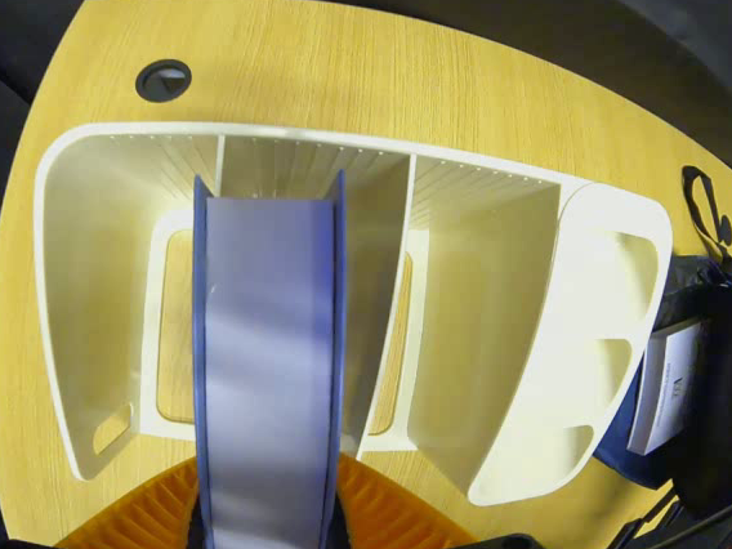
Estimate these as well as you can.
What is the depth value of the blue-covered book at pixel (267, 385)? [cm]
10.0cm

between the white bookshelf at pixel (545, 334) and the surface at (227, 59) which is further from camera
the surface at (227, 59)

Now determine: the surface at (424, 12) or the surface at (263, 163), which is farther from the camera?
the surface at (424, 12)

Find the distance between the surface at (327, 522) and the camera. [cm]
9.8cm

Report the depth value at the surface at (285, 177). [cm]
20.8cm

Which is closest to the camera between the surface at (522, 373) and the surface at (308, 288)?
the surface at (308, 288)

Give me the direct distance from the white bookshelf at pixel (545, 334) to the blue-covered book at pixel (267, 385). [cm]
16.3cm

